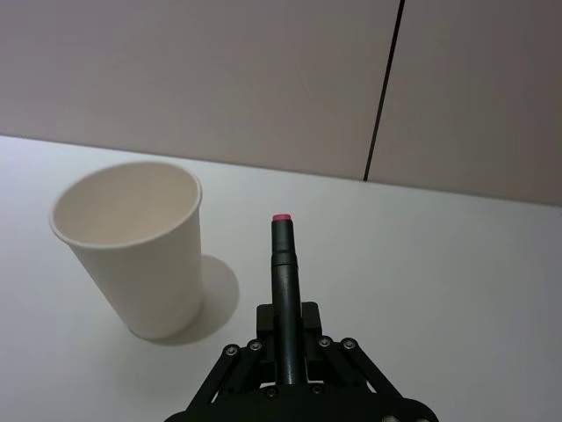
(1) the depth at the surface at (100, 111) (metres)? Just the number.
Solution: 0.484
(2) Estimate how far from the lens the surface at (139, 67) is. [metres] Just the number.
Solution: 0.435
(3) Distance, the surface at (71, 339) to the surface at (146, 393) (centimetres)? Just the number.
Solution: 8.7
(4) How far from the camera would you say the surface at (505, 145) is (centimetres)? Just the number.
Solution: 42.2
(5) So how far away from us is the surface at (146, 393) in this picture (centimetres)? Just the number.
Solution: 27.9
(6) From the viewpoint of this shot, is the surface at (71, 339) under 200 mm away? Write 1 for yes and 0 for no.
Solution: 0
